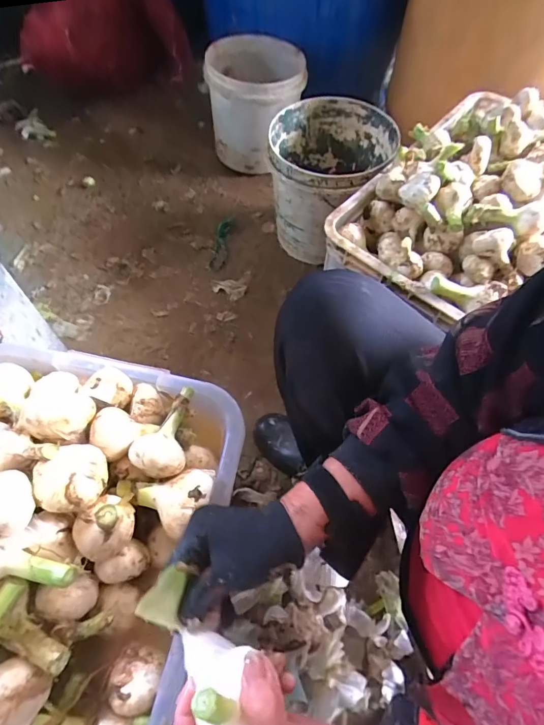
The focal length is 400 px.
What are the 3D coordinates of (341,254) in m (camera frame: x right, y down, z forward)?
(0.111, -0.173, 0.647)

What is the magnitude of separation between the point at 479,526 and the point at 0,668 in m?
0.39

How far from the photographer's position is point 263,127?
1011mm

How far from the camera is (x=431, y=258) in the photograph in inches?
23.71

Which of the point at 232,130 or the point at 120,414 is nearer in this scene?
the point at 120,414

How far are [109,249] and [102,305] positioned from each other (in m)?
0.17

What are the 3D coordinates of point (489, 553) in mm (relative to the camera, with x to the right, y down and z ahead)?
(128, 113, 238)

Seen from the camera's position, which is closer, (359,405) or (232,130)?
(359,405)

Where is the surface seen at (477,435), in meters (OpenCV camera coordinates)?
(0.164, 0.058, 0.321)

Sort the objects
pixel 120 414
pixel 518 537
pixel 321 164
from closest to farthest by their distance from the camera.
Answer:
pixel 518 537, pixel 120 414, pixel 321 164

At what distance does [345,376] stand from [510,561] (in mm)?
192

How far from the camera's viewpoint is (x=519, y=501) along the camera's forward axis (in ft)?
0.74

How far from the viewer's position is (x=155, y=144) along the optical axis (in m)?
1.29

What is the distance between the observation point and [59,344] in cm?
70.1

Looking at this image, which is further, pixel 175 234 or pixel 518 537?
pixel 175 234

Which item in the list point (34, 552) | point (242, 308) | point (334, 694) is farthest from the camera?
point (242, 308)

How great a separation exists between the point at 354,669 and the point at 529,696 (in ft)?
1.52

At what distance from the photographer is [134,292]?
3.101ft

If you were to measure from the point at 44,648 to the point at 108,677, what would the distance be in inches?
2.62

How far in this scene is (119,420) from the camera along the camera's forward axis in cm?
42.3

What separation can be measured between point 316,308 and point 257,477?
1.449 ft

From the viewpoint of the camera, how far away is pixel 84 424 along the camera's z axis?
0.41 m

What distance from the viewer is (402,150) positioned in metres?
0.66
